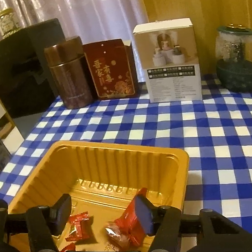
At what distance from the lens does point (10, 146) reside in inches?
38.82

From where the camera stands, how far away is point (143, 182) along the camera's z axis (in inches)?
10.89

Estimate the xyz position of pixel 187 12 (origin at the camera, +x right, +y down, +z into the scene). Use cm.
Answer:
(17.5, -31.5, 45.1)

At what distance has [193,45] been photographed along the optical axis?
0.375m

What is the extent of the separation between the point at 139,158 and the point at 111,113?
234 millimetres

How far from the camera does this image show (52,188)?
27.3cm

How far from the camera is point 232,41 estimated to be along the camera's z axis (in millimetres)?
379

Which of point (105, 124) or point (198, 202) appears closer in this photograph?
point (198, 202)

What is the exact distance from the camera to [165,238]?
64mm

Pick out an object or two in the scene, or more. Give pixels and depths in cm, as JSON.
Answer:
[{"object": "blue-and-white checked tabletop", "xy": [233, 138], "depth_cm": 32.3}, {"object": "yellow tray", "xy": [178, 169], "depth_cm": 22.3}, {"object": "red candy", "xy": [129, 221], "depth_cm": 21.2}]

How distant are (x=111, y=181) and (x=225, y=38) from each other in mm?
411

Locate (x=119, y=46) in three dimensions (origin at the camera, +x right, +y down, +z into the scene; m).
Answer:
(-0.012, -0.192, 0.443)

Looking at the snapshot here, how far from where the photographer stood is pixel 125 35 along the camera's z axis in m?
1.295

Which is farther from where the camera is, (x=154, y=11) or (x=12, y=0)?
(x=12, y=0)

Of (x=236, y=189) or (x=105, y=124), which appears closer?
(x=236, y=189)

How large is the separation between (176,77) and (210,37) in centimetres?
20.2

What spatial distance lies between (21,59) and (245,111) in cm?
77.2

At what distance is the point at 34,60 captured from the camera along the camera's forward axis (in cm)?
66.7
